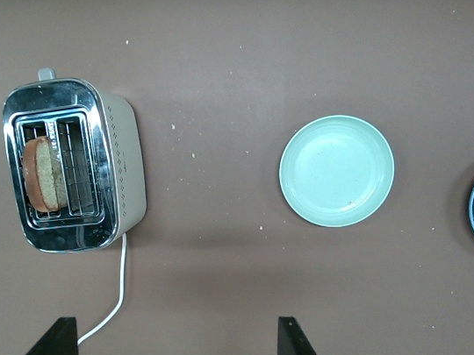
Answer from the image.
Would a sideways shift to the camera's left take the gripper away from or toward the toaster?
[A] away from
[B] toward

[B] toward

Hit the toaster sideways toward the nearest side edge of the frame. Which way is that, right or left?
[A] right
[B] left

[B] left

